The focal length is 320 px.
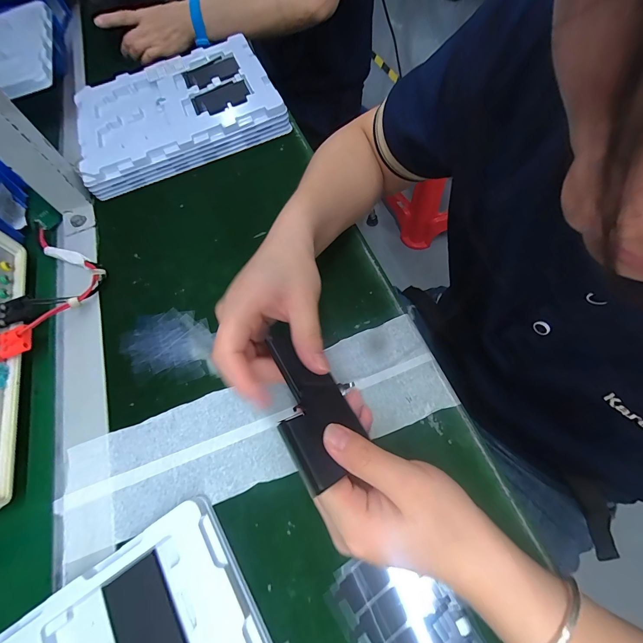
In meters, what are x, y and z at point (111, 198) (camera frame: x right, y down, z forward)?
(-0.282, -0.165, 0.424)

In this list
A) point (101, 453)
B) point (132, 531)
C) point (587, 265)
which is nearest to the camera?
point (587, 265)

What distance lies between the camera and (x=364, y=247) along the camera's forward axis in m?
0.34

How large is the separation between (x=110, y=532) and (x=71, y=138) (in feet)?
1.81

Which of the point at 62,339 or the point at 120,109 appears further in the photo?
the point at 120,109

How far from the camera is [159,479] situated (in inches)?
10.51

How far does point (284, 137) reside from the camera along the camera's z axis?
439 mm

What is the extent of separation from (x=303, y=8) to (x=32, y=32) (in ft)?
1.39

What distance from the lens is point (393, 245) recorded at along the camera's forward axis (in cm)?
119.0

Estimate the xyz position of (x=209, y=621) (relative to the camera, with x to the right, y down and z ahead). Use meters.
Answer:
(-0.075, 0.201, 0.212)

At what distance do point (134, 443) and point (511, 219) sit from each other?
364mm

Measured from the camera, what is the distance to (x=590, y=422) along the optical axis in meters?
0.23

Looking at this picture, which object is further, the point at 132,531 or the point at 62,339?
the point at 62,339

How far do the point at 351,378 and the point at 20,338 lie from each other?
1.029 ft

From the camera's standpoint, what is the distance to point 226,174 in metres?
0.42

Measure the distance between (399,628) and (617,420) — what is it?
0.20 m

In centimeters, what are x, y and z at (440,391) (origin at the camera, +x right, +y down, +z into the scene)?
(10.2, 6.0, 27.3)

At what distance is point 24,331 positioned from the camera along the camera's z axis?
0.30 metres

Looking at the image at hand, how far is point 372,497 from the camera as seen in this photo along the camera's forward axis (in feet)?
0.54

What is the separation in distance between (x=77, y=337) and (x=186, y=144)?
268 mm

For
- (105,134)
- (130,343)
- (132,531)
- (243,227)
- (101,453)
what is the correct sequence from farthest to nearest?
(105,134), (243,227), (130,343), (101,453), (132,531)

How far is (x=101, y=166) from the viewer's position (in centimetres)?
39.9
